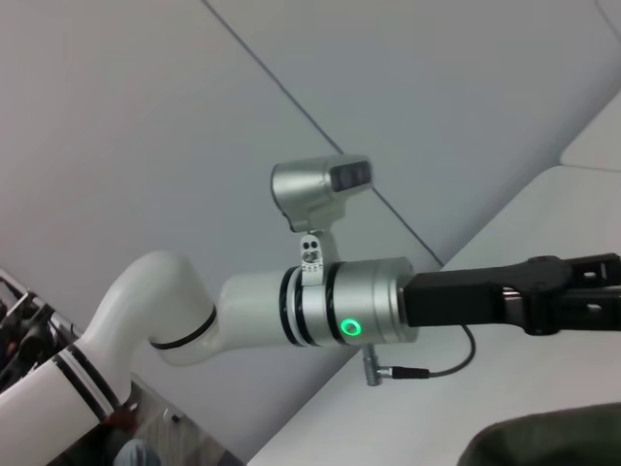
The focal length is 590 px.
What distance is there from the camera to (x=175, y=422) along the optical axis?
300.6 cm

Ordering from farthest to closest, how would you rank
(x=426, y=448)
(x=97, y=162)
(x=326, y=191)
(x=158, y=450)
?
1. (x=158, y=450)
2. (x=97, y=162)
3. (x=426, y=448)
4. (x=326, y=191)

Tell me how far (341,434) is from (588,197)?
39.5 centimetres

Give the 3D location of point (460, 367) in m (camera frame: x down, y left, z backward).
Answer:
(0.139, -0.153, -0.625)

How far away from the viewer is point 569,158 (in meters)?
0.77

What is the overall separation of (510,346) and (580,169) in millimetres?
272

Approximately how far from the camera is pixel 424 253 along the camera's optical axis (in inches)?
32.37

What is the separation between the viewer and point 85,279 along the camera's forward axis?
2.352 ft

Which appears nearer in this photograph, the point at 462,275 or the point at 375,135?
the point at 462,275

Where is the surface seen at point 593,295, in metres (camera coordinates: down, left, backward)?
(0.036, -0.166, -0.355)

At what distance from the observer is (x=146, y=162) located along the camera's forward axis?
0.70 metres

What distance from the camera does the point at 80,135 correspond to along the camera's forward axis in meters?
0.68

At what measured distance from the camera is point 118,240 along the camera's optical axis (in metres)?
0.71

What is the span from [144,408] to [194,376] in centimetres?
295.4

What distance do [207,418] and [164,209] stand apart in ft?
0.96

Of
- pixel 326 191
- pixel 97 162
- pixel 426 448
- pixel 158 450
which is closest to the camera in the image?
pixel 326 191

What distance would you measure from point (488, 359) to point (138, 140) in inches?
18.14

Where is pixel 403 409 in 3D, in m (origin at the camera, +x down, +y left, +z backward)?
(0.188, -0.095, -0.641)

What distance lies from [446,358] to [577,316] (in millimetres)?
305

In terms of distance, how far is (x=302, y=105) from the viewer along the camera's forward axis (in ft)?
2.40

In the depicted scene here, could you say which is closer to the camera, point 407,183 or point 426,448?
point 426,448

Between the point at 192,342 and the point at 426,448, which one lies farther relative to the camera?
the point at 426,448

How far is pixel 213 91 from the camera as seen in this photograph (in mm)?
702
